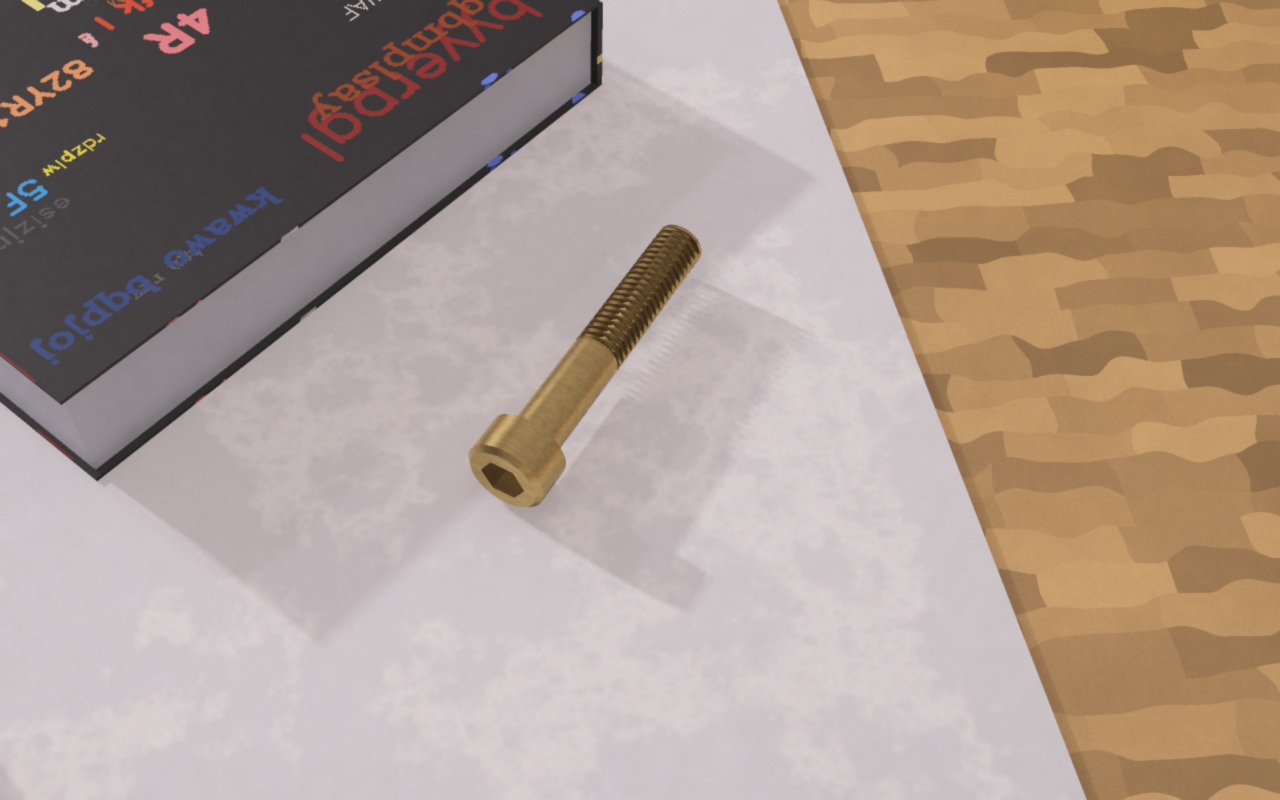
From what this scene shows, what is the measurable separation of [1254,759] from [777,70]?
216 mm

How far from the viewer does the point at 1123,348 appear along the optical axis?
1.141 feet

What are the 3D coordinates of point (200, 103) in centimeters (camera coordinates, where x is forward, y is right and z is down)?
(34.7, -10.4, -7.0)

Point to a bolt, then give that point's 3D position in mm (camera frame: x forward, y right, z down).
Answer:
(581, 376), at (317, -13, -5)

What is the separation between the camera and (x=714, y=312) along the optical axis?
349 mm

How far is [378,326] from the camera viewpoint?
34.3 centimetres

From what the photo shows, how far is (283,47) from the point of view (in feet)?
1.182

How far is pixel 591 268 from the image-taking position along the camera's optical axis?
35.6 centimetres

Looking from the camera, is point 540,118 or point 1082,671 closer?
point 1082,671

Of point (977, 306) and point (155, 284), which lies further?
point (977, 306)

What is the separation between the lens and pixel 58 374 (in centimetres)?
29.6

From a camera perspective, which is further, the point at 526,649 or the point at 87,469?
the point at 87,469

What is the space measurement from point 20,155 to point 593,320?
137mm

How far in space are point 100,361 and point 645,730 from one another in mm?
133

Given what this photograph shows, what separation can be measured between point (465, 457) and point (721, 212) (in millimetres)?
97

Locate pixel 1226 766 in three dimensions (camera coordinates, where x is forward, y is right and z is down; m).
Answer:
(0.283, 0.114, 0.071)

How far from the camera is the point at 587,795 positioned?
0.274 metres

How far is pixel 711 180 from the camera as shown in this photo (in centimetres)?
37.6
